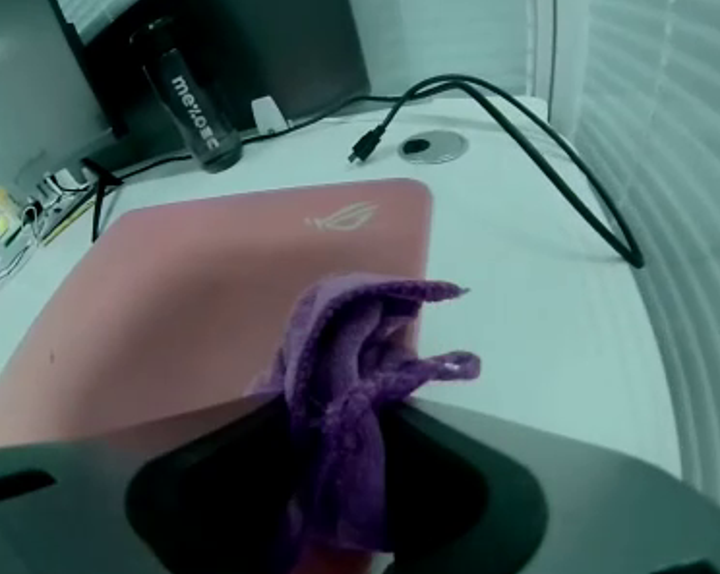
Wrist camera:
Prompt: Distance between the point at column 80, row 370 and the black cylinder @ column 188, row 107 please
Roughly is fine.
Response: Approx. 30 cm

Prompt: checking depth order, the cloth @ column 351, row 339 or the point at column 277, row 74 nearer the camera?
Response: The cloth @ column 351, row 339

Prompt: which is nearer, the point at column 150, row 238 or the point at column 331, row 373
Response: The point at column 331, row 373

